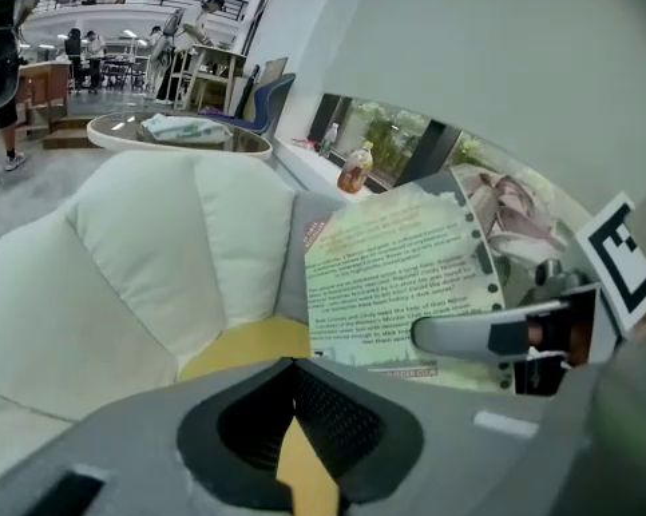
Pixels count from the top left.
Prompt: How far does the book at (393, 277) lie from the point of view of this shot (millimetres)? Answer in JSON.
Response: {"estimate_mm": 168}

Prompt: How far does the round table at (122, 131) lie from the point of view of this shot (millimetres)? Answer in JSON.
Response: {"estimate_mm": 289}

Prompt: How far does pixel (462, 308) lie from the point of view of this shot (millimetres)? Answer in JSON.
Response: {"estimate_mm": 132}

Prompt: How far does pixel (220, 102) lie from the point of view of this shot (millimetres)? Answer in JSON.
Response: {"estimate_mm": 1999}

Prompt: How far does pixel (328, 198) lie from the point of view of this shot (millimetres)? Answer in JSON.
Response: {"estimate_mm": 492}

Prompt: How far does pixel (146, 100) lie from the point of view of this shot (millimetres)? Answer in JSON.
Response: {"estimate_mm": 1651}

